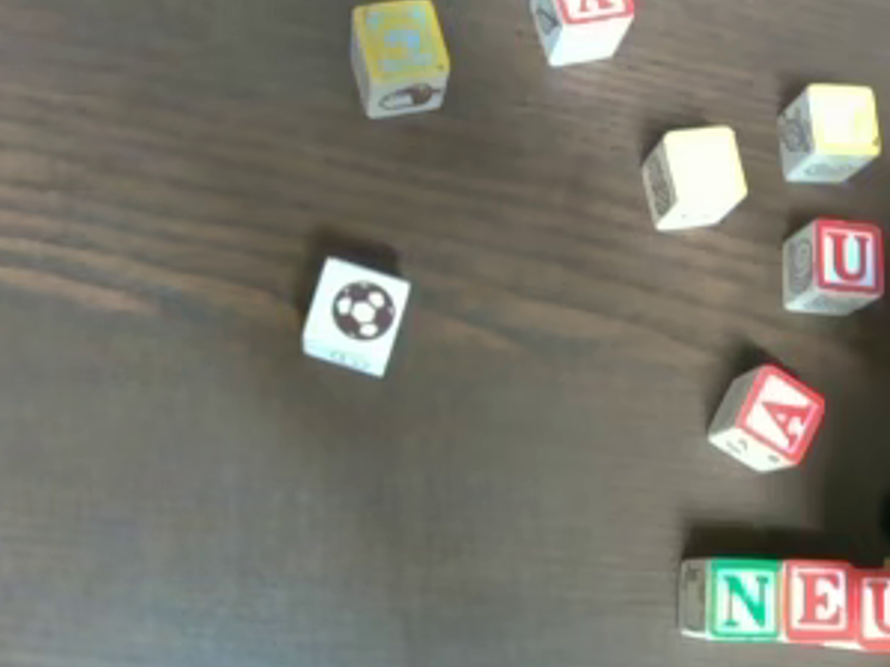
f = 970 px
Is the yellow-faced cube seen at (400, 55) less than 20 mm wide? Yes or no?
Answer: No.
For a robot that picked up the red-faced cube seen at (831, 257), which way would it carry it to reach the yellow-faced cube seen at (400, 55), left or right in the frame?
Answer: left
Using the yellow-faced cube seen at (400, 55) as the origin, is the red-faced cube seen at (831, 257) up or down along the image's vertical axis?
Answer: down
